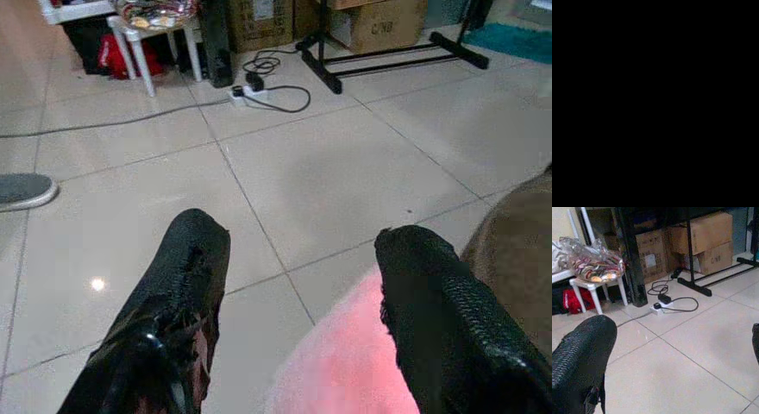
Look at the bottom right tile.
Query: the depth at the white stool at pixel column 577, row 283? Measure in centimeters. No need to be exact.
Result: around 136 cm
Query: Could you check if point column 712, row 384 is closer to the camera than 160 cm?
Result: yes
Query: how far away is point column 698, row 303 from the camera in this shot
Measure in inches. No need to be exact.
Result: around 56 in
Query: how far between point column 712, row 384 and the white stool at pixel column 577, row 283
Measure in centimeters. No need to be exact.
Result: around 97 cm
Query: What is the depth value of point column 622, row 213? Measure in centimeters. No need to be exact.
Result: around 123 cm
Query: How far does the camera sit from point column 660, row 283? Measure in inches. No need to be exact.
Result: around 69 in
